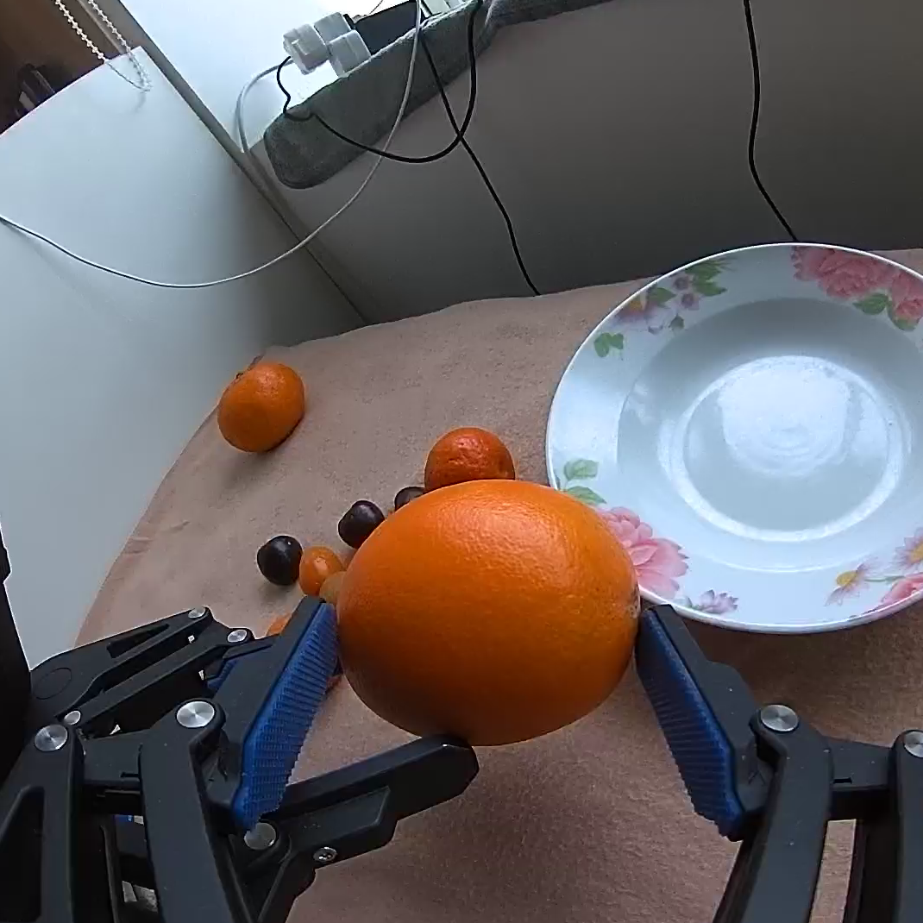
The true width of the large round orange at (x=489, y=604) is 2.5 inches.
The camera sees the pinkish-beige fleece cloth at a depth of 4.7 inches.
